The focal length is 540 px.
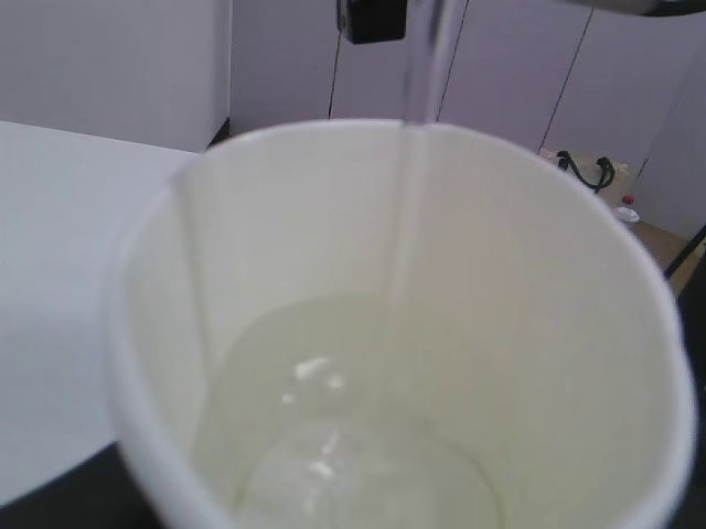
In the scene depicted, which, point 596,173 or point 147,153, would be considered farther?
point 596,173

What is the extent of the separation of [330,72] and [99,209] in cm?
141.4

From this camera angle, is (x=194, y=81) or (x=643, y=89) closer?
(x=194, y=81)

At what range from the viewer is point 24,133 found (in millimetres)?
437

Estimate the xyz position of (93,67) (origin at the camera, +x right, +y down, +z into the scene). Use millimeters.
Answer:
(-403, -278, 850)

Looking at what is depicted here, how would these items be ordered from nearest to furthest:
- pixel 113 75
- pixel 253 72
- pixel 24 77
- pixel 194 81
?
pixel 24 77 → pixel 113 75 → pixel 194 81 → pixel 253 72

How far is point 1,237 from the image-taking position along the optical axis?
330mm

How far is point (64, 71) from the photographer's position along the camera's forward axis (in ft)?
2.548

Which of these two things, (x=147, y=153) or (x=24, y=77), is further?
(x=24, y=77)

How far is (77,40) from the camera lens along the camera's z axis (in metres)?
0.794

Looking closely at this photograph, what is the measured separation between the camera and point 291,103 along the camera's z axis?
1.725 m

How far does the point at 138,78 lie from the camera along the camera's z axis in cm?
101.7

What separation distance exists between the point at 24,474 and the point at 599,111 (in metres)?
2.013

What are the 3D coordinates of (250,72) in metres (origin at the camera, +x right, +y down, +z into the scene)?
(-0.311, -0.531, 1.657)

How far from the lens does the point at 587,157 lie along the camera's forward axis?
1.984m

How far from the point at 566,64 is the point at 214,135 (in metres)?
1.146

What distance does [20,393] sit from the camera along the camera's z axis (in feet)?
0.803

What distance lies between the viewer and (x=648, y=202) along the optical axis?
204.6 centimetres

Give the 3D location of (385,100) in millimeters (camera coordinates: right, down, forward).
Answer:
(106, -475, 1771)

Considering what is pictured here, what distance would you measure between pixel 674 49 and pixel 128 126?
1.697 m

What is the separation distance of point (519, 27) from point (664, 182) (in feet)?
2.664

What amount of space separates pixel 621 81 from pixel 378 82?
819 millimetres

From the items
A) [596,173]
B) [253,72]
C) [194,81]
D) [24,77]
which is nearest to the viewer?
[24,77]
